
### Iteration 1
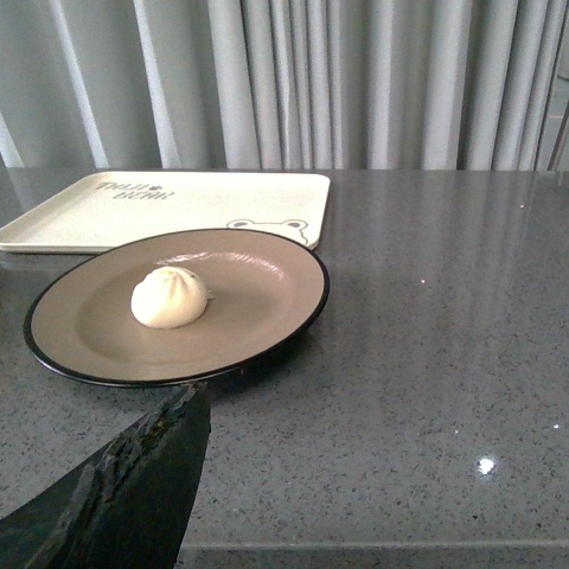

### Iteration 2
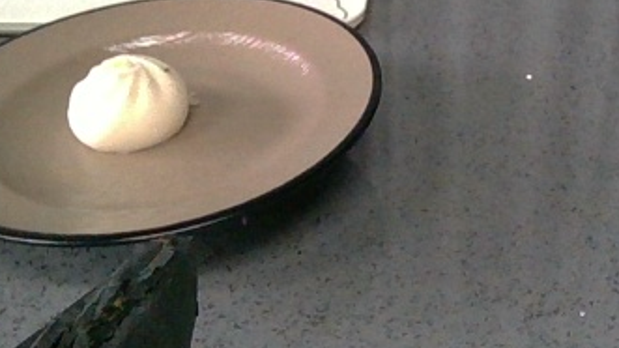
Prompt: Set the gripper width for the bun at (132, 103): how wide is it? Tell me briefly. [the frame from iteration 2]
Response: That'd be about 0.057 m.

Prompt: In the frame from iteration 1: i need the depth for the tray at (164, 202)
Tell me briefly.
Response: About 0.664 m.

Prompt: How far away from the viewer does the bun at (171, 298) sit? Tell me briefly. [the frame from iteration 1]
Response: About 0.359 m.

